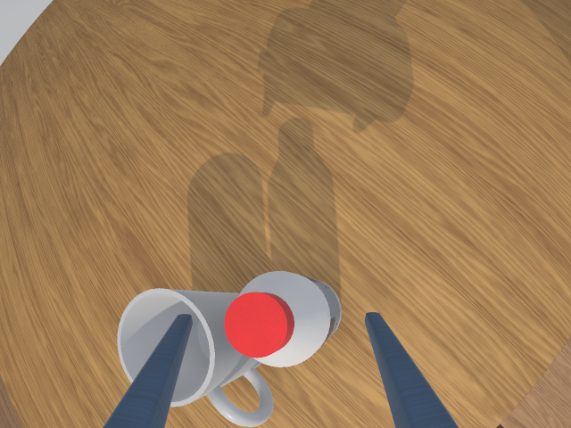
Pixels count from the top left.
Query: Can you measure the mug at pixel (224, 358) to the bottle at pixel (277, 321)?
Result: 58 mm
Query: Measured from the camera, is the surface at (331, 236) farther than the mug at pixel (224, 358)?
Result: yep
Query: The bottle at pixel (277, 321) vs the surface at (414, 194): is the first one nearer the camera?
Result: yep
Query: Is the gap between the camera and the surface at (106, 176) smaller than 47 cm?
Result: yep
